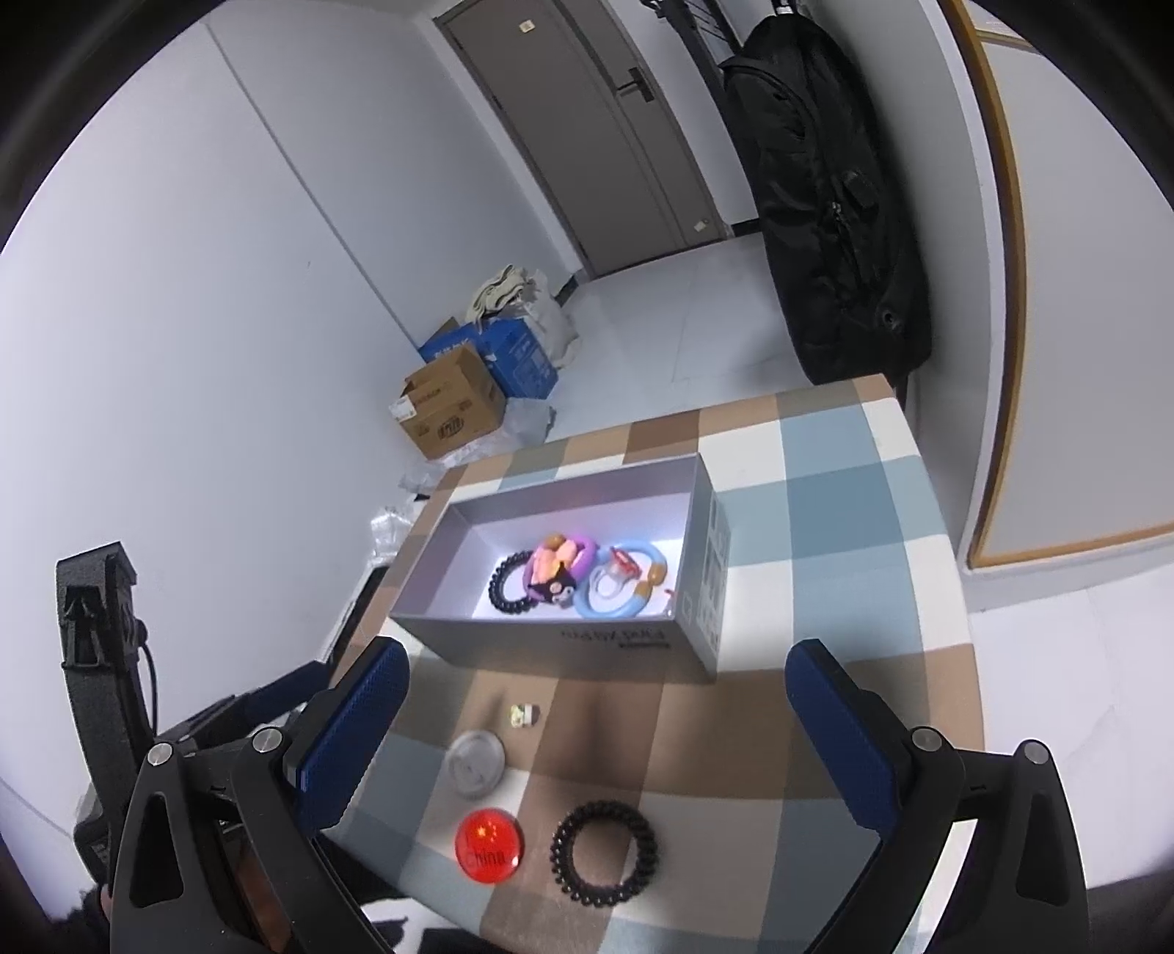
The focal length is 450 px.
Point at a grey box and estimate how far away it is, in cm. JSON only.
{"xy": [666, 505], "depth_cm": 25.5}
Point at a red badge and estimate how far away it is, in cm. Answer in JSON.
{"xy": [486, 836], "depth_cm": 17.8}
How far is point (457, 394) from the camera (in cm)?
114.4
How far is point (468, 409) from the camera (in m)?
1.175
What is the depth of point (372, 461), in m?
1.170
